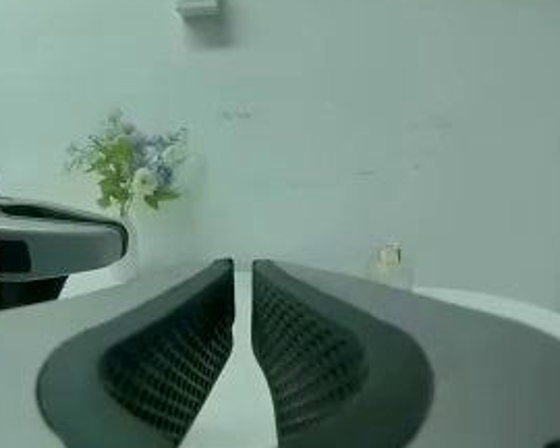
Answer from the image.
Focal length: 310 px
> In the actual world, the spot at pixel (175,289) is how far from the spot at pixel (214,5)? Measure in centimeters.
approx. 63.8 cm
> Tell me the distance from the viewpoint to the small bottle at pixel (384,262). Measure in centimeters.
approx. 49.3 cm
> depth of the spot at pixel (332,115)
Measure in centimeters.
approx. 63.6 cm
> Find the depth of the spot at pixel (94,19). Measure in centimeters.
approx. 55.8 cm
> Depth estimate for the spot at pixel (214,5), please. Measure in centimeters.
approx. 52.3 cm
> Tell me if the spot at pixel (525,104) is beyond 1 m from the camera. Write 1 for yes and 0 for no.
0
